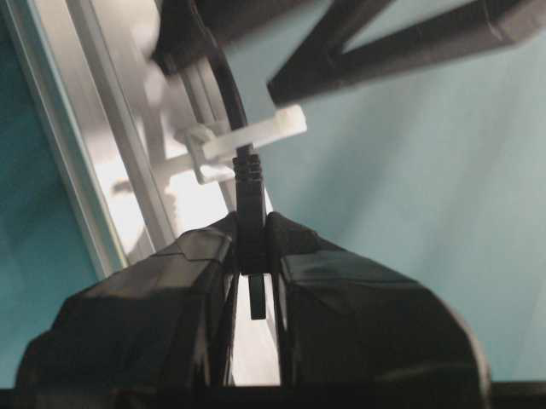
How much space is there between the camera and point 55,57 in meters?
0.161

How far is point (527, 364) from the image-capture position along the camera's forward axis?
306 millimetres

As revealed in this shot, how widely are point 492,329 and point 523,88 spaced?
15.7cm

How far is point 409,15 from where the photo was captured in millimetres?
291

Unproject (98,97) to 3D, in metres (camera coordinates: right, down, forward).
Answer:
(-0.050, -0.032, 0.166)

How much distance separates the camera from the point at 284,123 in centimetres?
13.6

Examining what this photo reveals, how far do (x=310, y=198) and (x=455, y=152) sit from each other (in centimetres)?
10.8

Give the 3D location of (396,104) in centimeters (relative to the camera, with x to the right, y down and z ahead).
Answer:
(6.7, -4.9, 27.4)

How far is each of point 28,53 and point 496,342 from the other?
0.868 feet

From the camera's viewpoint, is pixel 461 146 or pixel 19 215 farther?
pixel 461 146

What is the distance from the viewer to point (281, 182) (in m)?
0.226

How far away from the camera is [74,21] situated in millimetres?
166

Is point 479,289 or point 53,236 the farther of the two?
point 479,289

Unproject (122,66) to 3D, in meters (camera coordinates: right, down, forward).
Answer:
(-0.044, -0.042, 0.171)

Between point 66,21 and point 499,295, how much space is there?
257 mm

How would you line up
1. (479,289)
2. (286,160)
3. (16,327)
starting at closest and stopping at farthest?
(16,327) < (286,160) < (479,289)

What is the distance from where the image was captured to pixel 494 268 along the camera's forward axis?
0.989ft

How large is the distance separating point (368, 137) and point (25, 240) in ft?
0.525

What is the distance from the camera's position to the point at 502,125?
1.070 feet

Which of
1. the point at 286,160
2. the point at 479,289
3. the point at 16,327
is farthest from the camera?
the point at 479,289

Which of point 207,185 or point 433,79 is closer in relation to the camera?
point 207,185

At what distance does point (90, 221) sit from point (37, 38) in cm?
5.8

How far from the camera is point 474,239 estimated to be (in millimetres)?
295
